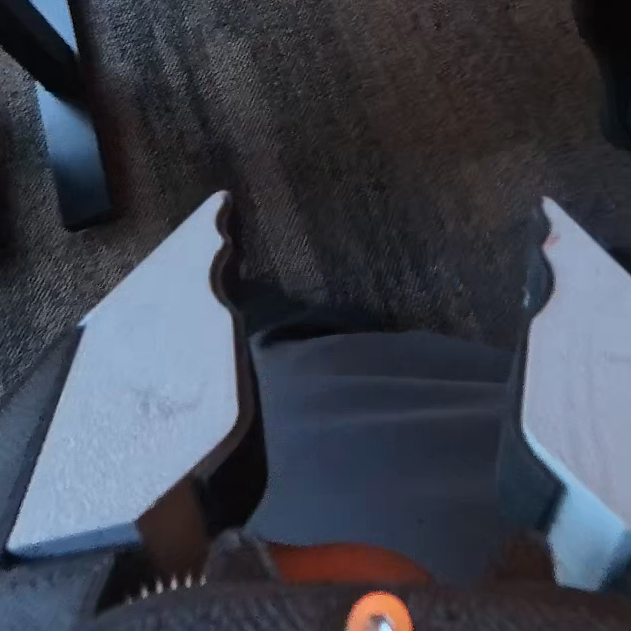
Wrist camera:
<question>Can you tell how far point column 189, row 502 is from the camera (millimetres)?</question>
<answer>Close to 72 millimetres.</answer>
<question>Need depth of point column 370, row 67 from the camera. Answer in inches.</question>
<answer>Depth: 33.7 inches.</answer>
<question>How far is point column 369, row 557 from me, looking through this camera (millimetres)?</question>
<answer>Point column 369, row 557 sits about 117 millimetres away.</answer>
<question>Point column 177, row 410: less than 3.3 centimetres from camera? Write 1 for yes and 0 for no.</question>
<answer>0</answer>
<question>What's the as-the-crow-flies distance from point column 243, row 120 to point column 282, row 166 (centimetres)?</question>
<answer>Looks like 10.6 centimetres.</answer>
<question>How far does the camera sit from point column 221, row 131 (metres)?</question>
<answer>Approximately 0.872 metres.</answer>
